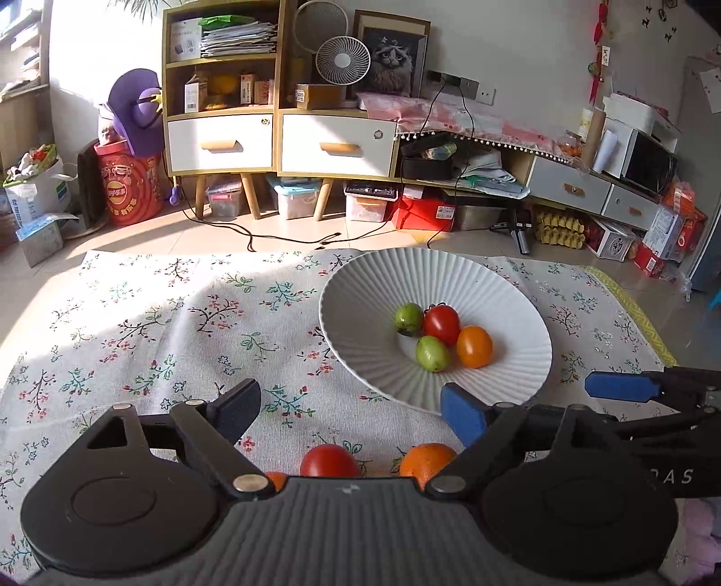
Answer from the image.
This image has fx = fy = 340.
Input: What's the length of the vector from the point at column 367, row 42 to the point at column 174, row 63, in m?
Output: 0.638
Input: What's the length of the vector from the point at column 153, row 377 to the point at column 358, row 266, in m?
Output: 0.204
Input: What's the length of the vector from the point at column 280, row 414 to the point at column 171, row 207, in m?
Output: 1.156
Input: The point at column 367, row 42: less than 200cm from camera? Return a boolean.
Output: true
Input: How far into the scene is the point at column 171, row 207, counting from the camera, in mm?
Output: 1089
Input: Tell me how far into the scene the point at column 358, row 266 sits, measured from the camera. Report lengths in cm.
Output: 30.9
